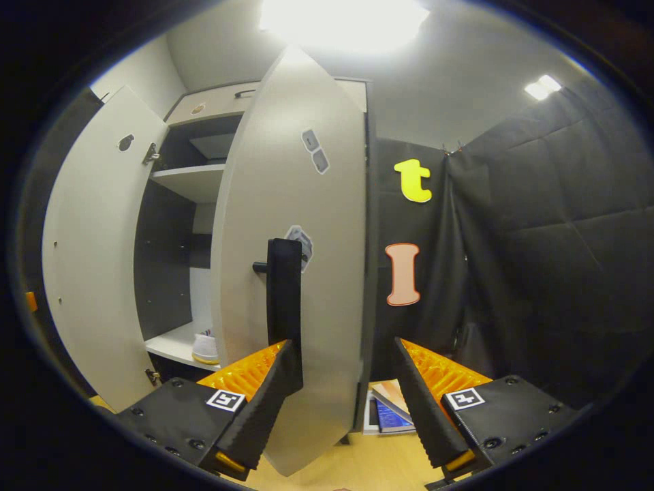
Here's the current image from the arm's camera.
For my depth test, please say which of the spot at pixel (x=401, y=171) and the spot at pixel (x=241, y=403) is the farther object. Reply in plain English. Seen from the camera, of the spot at pixel (x=401, y=171) and the spot at pixel (x=241, y=403) the further one is the spot at pixel (x=401, y=171).
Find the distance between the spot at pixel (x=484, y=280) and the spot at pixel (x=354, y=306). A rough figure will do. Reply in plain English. distance from the spot at pixel (x=484, y=280) to the spot at pixel (x=354, y=306) is roughly 78cm
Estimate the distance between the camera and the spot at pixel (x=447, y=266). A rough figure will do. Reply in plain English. The camera depth at the spot at pixel (x=447, y=266) is 96cm.
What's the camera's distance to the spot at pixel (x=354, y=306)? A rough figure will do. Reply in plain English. In this image, the depth of the spot at pixel (x=354, y=306) is roughly 34cm.
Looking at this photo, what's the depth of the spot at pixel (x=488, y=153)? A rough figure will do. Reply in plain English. Along the camera's viewing axis, the spot at pixel (x=488, y=153) is 69cm out.
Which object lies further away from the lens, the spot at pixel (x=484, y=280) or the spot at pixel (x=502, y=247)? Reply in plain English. Checking the spot at pixel (x=484, y=280) against the spot at pixel (x=502, y=247), the farther from the camera turns out to be the spot at pixel (x=484, y=280).
